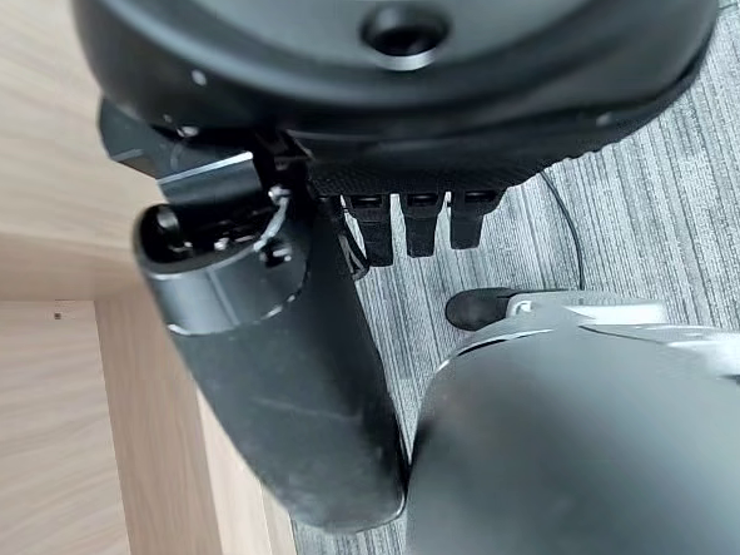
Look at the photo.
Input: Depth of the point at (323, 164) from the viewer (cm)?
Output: 6.4
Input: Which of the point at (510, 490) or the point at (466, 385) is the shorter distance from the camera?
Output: point at (510, 490)
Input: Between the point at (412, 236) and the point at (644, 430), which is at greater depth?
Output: point at (412, 236)
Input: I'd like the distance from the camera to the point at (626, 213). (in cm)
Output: 57.2
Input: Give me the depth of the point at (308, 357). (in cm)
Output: 6.9
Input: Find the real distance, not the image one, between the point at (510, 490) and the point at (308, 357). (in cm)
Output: 6.1
